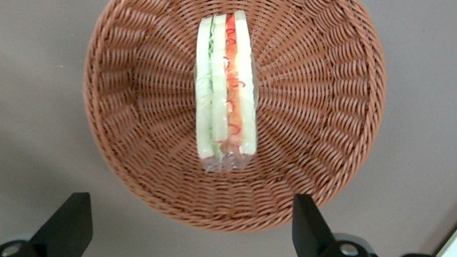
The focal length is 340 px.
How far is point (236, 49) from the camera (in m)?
0.310
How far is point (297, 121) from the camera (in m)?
0.378
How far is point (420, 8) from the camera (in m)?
0.367
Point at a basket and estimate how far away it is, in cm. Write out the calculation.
Location: (315, 42)
Opposite edges: (101, 150), (367, 17)
Span in the image = √((367 − 101)² + (150 − 17)²) = 297 px
Actual span ≈ 29.1 cm
Distance from the camera = focal length × actual span ÷ span in the image = 340 × 29.1 ÷ 297 = 33.3 cm
